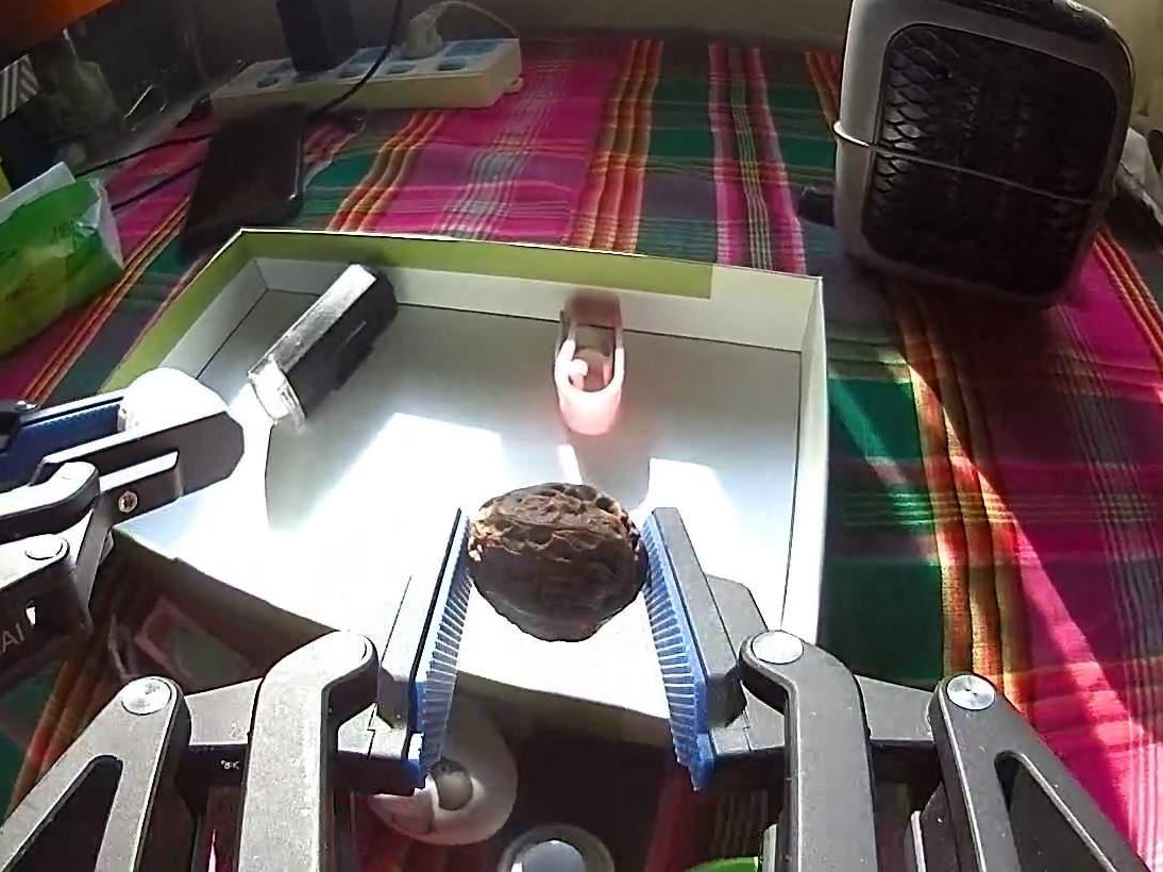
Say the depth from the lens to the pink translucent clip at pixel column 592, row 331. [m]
Approximately 0.223 meters.
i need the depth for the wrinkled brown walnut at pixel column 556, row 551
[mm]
The depth is 103 millimeters.
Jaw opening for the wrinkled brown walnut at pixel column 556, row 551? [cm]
Roughly 2.8 centimeters.
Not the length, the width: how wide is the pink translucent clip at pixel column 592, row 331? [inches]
Around 0.9 inches across.
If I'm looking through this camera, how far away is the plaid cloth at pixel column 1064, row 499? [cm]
About 17.1 centimeters.
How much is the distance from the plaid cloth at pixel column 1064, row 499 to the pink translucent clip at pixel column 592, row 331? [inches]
Looks like 7.1 inches.
